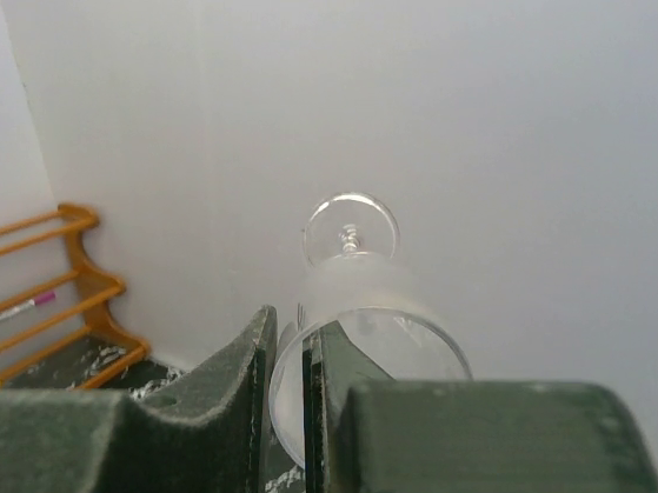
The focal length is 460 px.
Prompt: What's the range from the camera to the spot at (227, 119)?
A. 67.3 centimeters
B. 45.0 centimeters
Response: A

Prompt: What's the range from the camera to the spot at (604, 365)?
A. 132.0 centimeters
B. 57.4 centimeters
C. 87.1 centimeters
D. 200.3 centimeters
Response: B

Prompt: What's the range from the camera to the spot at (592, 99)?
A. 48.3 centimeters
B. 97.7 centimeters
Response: A

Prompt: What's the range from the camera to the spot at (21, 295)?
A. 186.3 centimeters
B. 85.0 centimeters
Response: B

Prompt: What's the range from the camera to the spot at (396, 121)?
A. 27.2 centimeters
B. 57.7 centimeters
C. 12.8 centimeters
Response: B

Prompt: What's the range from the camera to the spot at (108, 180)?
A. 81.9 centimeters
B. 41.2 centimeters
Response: A

